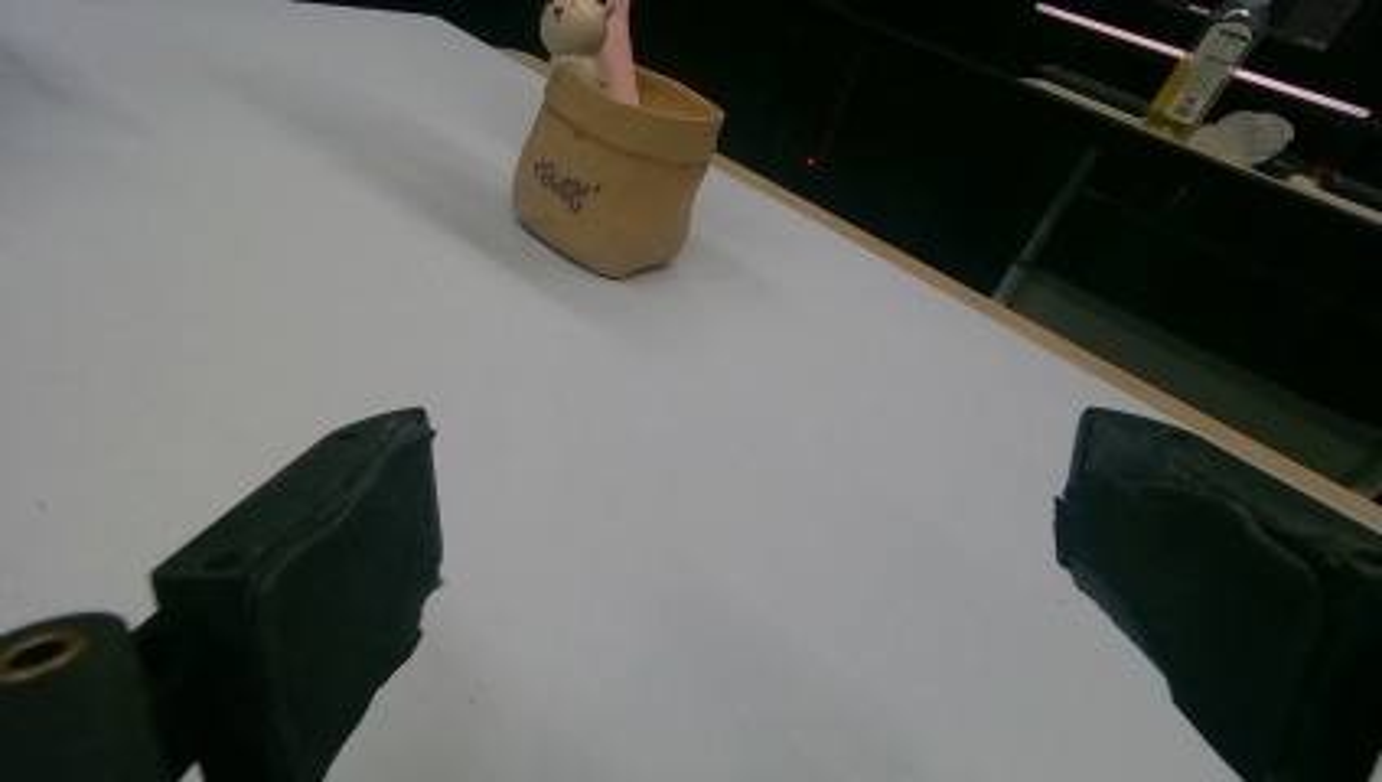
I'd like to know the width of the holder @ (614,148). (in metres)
about 0.076 metres
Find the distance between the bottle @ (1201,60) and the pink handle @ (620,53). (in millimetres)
about 1138 millimetres
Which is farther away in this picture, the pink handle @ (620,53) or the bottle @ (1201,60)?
the bottle
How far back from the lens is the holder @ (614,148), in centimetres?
about 29.0 centimetres
